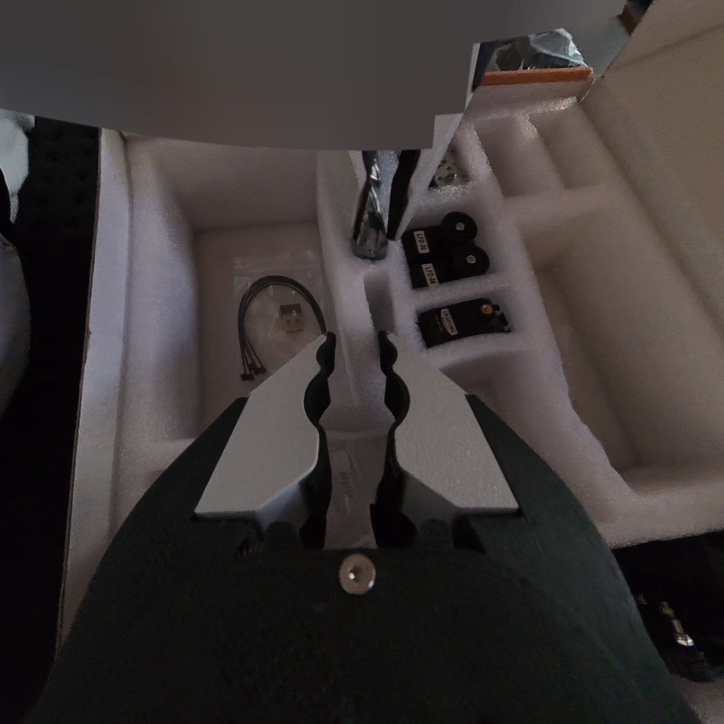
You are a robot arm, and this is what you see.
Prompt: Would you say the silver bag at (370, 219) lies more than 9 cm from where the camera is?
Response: Yes.

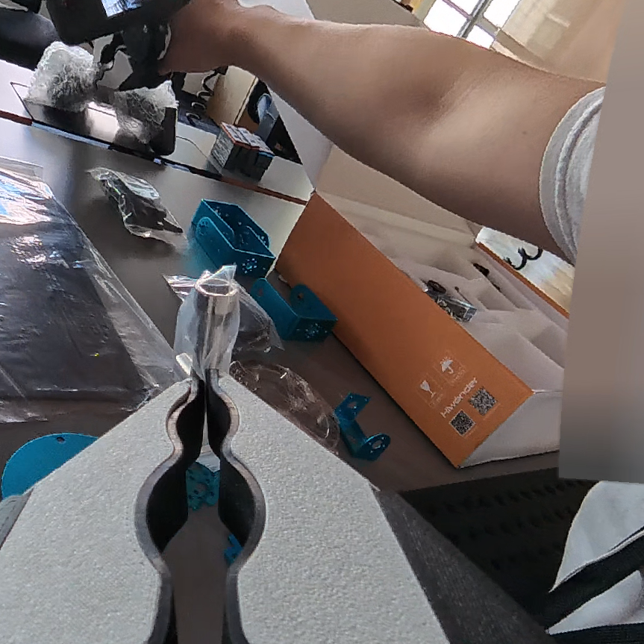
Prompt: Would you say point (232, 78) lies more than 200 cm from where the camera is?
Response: Yes.

